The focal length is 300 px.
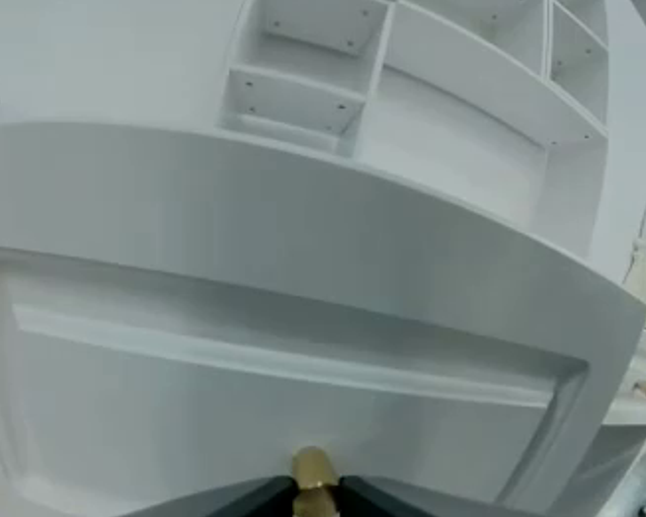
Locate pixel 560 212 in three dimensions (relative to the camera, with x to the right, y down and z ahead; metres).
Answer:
(0.698, -0.170, 0.781)

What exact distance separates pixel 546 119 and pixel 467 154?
0.259 m

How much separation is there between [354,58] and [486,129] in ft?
1.394

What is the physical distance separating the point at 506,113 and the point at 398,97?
0.331 metres

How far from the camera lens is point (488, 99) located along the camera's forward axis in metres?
0.772

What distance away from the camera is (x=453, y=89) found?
792 millimetres

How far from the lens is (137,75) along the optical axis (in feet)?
2.132

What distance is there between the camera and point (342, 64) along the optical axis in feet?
2.453

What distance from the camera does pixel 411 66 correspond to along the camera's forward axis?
748 mm

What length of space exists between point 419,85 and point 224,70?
54.4 centimetres

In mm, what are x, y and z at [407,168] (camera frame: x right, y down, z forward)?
(223, -243, 795)

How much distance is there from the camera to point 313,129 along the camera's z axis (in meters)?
0.735

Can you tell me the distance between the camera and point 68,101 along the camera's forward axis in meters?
0.618

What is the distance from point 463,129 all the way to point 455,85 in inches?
4.79

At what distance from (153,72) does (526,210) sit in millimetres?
1113

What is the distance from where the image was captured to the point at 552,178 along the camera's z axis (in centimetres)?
83.1

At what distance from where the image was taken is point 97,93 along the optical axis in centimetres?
63.3

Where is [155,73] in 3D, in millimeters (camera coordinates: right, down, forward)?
(-401, -479, 658)
